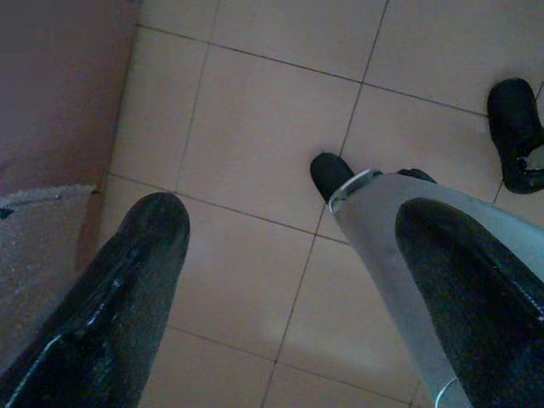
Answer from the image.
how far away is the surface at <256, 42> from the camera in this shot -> 0.610 m.
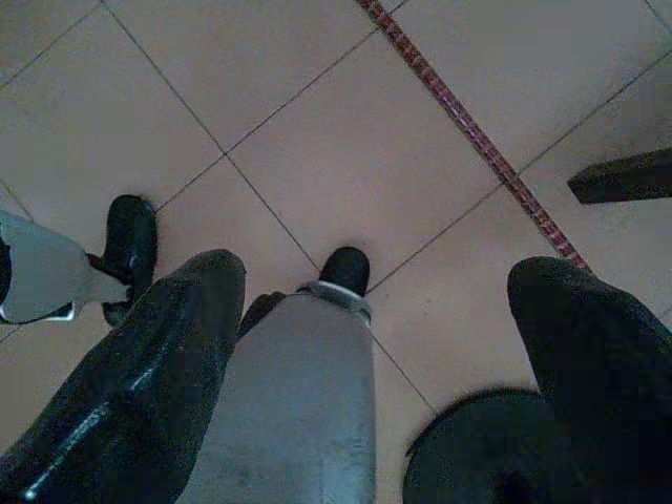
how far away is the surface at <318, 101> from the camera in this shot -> 0.605 m.
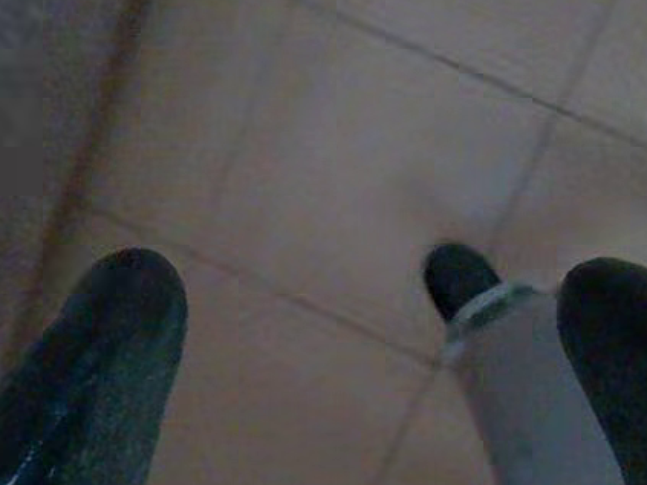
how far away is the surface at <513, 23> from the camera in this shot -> 0.597 m.
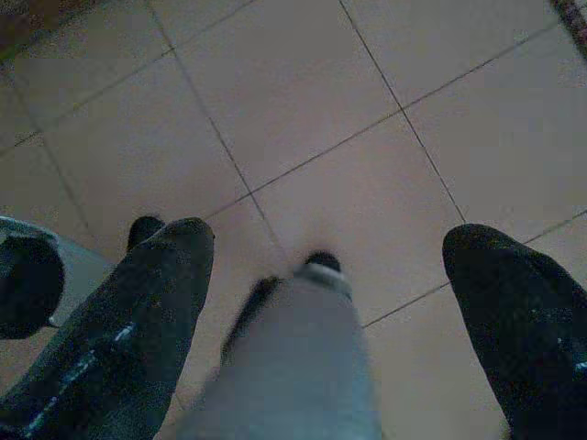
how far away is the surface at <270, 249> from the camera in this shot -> 0.644 m.
